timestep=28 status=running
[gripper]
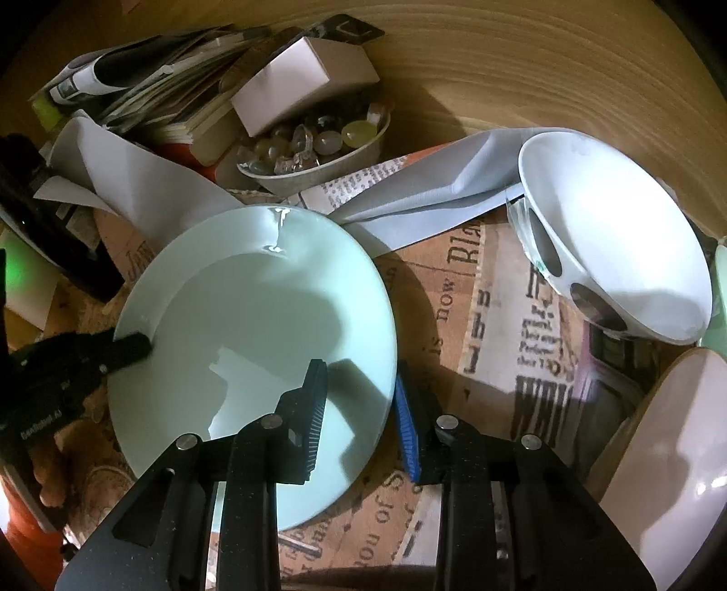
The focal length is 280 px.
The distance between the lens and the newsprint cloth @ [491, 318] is 11.9 cm.
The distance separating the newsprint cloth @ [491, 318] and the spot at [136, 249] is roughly 21.6 cm.
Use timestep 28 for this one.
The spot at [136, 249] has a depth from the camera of 14.5 cm.
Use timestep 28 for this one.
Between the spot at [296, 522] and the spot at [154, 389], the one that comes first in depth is the spot at [296, 522].
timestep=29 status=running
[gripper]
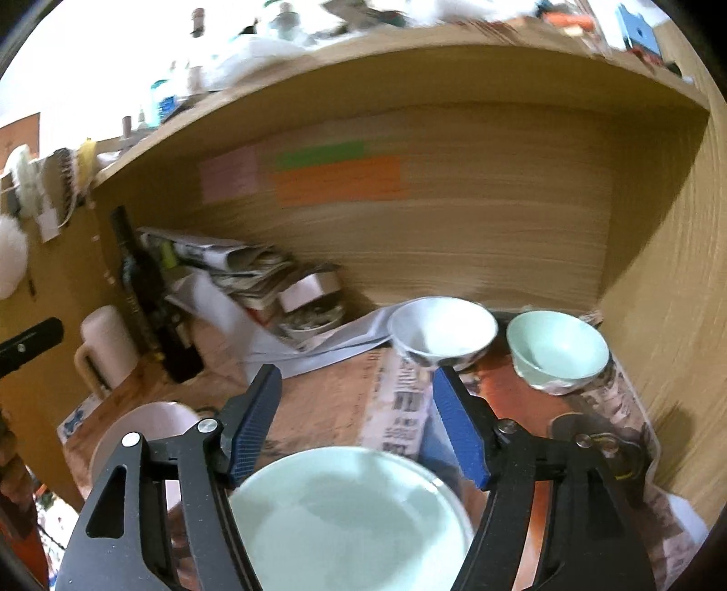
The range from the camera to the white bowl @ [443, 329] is 39.0 cm.
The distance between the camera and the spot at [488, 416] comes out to 7.6 cm.
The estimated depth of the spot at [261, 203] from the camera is 42.3 cm.
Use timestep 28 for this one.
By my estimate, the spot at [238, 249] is 15.4 cm from the camera.
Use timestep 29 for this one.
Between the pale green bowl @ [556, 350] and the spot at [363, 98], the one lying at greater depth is the pale green bowl @ [556, 350].
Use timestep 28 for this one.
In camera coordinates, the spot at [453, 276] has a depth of 13.1 cm.
